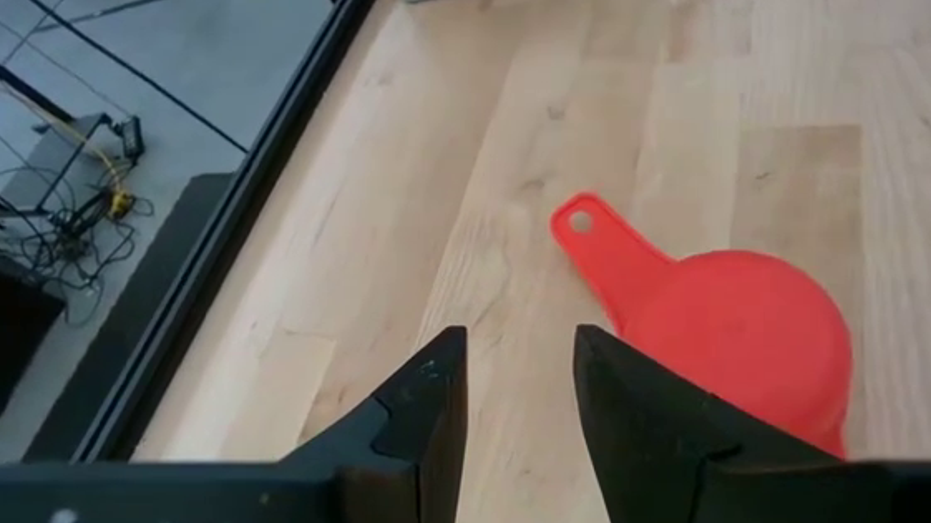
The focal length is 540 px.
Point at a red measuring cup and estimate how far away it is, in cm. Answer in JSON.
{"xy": [737, 334], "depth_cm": 16.8}
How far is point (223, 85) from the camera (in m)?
2.382
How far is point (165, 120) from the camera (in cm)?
243.5
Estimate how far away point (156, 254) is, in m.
1.893
